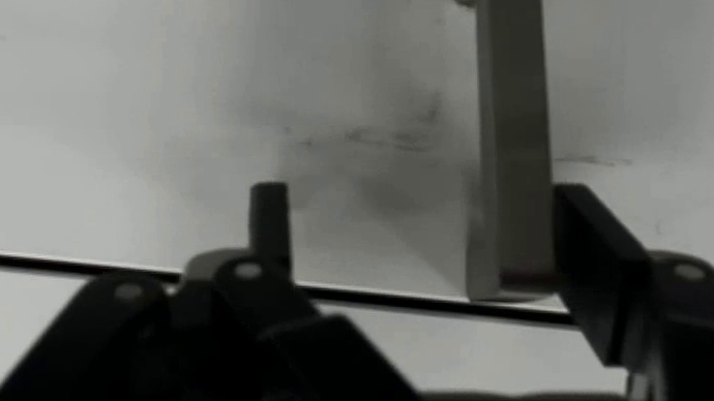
Operator: camera to the surface at 514,346 distance pls
Give it in m.
Robot: 0.192 metres
Operator: Estimate depth: the surface at 430,168. Give it in m.
Robot: 0.195 metres
Operator: The surface at 87,120 is how far from the camera, in m?
Robot: 0.185 metres
Operator: distance from camera to the surface at 494,214, in m?
Robot: 0.160 metres
Operator: Find the depth of the grey bar handle near 515,87. Give it in m.
Robot: 0.164 metres
Operator: What depth does the camera see the surface at 472,360 at, in m?
Robot: 0.190 metres
